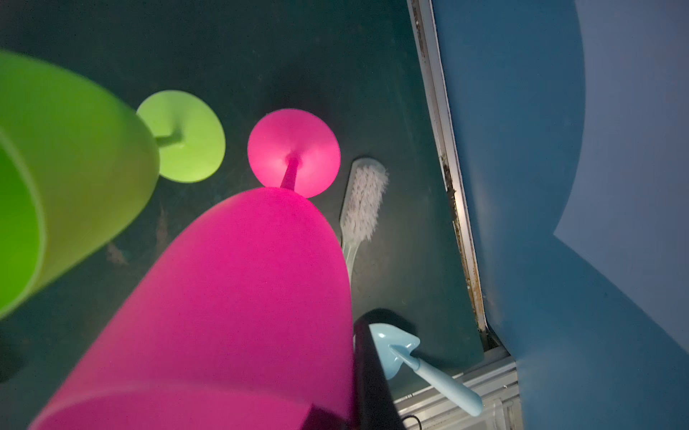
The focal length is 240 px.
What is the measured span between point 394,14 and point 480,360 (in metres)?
0.425

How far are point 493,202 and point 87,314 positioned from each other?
1.480 feet

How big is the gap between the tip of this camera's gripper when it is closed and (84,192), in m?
0.106

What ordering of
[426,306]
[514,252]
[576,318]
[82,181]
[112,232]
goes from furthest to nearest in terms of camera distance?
[426,306]
[514,252]
[576,318]
[112,232]
[82,181]

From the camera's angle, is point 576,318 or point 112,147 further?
point 576,318

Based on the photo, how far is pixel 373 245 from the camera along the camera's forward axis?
275 millimetres

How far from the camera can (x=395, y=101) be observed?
23.4 centimetres

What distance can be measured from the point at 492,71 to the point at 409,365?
1.079ft

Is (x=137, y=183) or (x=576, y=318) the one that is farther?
(x=576, y=318)

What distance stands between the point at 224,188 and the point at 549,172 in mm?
287

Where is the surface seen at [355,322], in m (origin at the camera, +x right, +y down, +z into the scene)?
(0.012, 0.140, 0.299)

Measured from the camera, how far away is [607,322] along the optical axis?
7.66 inches

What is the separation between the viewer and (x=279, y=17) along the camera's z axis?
0.661 ft

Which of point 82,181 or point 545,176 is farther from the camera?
point 545,176

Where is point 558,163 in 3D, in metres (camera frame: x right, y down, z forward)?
(0.165, -0.027, 0.186)

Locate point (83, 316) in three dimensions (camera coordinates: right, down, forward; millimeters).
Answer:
(-273, 112, 251)

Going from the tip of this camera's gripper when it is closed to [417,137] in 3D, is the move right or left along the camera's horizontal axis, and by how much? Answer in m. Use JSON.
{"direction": "right", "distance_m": 0.073}

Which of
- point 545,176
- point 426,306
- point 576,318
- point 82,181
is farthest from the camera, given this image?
point 426,306

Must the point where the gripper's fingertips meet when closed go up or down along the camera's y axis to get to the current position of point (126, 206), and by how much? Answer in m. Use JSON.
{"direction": "up", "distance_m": 0.049}

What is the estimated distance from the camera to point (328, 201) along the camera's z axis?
253 mm

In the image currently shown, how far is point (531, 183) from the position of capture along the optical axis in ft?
0.711

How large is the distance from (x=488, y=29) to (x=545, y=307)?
0.262 metres

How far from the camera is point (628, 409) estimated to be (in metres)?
0.204

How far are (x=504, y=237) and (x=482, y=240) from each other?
0.043 m

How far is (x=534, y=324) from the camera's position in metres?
0.284

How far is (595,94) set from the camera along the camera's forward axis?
0.148 meters

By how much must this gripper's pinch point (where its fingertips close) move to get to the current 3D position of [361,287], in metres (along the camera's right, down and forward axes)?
(0.019, 0.045, 0.193)
